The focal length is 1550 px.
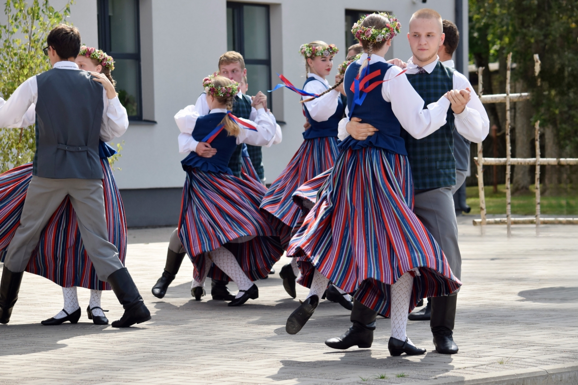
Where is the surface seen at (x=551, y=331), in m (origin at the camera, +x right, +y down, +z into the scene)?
(1.51, 0.80, 8.92)

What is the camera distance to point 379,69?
7.76 meters

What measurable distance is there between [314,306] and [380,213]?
0.69 m

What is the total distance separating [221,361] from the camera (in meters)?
7.54

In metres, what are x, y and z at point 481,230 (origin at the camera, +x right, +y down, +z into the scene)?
(2.78, 0.54, 22.48)

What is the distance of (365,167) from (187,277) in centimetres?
736

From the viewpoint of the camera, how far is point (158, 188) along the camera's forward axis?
2375cm

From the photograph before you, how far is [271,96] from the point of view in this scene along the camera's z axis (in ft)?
85.1

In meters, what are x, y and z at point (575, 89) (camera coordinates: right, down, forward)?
(6.31, -2.27, 34.19)

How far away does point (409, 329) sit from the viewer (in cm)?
934

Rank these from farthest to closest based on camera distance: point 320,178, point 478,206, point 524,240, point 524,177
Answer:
point 524,177 → point 478,206 → point 524,240 → point 320,178

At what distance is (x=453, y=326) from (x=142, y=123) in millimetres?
15810

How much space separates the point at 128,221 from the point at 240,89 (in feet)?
33.9

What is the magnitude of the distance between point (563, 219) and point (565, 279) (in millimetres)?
7122

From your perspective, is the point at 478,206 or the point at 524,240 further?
the point at 478,206

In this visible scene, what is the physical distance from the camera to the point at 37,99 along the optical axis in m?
9.18

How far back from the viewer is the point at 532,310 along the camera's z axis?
10.5 m

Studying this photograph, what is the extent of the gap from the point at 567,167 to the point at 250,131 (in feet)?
87.8

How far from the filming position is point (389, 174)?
300 inches

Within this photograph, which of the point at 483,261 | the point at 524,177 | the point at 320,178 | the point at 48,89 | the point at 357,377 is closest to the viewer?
the point at 357,377

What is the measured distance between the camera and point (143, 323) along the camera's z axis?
9866mm

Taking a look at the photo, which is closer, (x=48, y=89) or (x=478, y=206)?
(x=48, y=89)

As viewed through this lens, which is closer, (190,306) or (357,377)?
(357,377)
